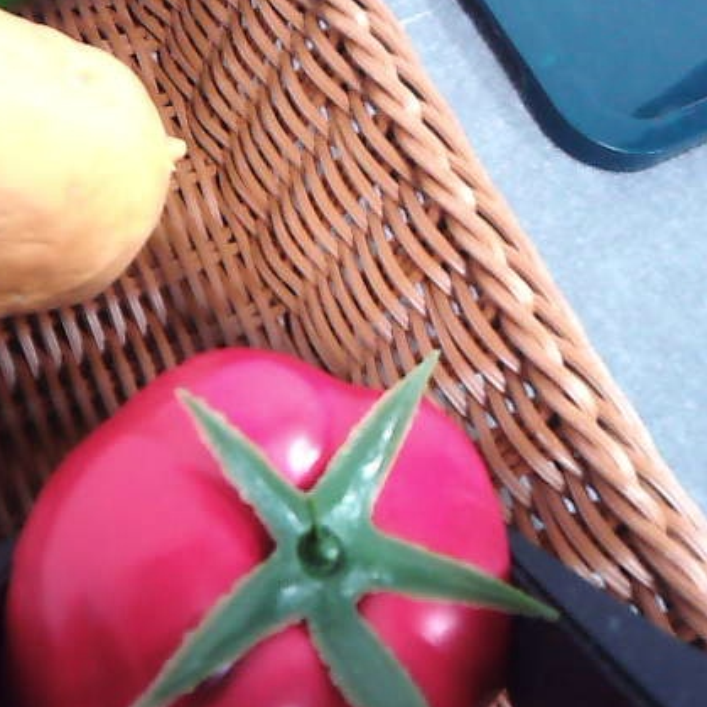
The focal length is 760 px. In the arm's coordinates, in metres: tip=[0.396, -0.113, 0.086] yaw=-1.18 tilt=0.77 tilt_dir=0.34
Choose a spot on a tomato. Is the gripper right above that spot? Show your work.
Tomato: pixel (259, 574)
Going straight down, the gripper lands at: (268, 547)
Offset right in the picture ~ -0.003 m
Offset up in the picture ~ -0.009 m
Picture right, in the arm's axes = (cos(yaw), sin(yaw)) = (cos(-1.18), sin(-1.18)) = (0.381, -0.925)
Picture up, in the arm's axes = (-sin(yaw), cos(yaw)) = (0.925, 0.381)
Move = offset right * picture right + offset up * picture up = -0.003 * (0.381, -0.925) + (-0.009) * (0.925, 0.381) = (-0.009, -0.001) m
Goal = tip + move = (0.396, -0.113) + (-0.009, -0.001) = (0.387, -0.114) m
Length of the move = sqrt((-0.009)**2 + (-0.001)**2) = 0.009 m
Lined up (within 0.02 m)? 0.009 < 0.02, so yes
